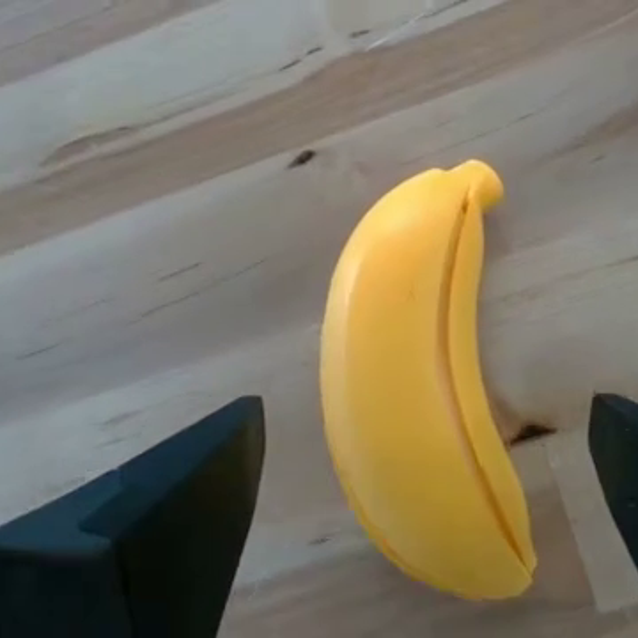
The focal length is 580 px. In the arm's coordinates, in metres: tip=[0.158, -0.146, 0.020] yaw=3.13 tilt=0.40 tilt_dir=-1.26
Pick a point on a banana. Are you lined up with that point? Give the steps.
Banana: at (426, 449)
Spot straight below the gripper: (433, 410)
Offset right in the picture: about -0.001 m
Offset up in the picture: about -0.008 m
Picture right, in the arm's axes = (cos(yaw), sin(yaw)) = (cos(3.13), sin(3.13)) = (-1.000, 0.012)
Picture up, in the arm's axes = (-sin(yaw), cos(yaw)) = (-0.012, -1.000)
Move = offset right * picture right + offset up * picture up = -0.001 * (-1.000, 0.012) + (-0.008) * (-0.012, -1.000) = (0.001, 0.008) m
Target = tip + move = (0.158, -0.146) + (0.001, 0.008) = (0.159, -0.138) m
Distance to move = sqrt(0.001^2 + 0.008^2) = 0.008 m
Lined up (within 0.02 m)? 0.008 < 0.02, so yes
